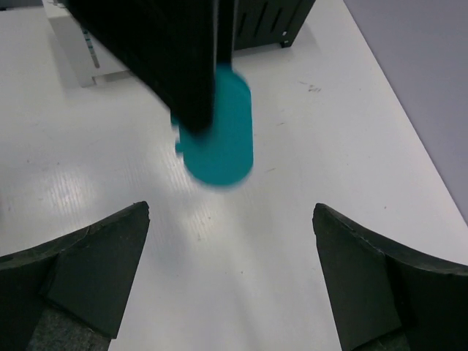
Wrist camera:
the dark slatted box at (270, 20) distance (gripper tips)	0.409 m
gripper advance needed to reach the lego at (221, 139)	0.034 m
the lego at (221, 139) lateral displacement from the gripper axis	Left by 0.005 m
